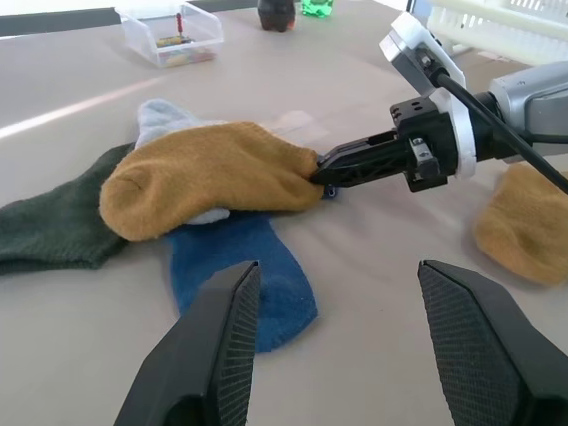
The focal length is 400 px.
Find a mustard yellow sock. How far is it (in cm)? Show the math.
Pixel: (230, 165)
Endpoints: (101, 196), (316, 156)
Span in pixels = sqrt((316 - 101)^2 + (196 - 156)^2) = 219 px
True span: about 15.6 cm
Distance from the camera = focal length * true span / span in pixels = 400 * 15.6 / 219 = 28.5 cm
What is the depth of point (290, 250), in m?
0.268
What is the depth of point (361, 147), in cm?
28.9
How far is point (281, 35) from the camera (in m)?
0.636
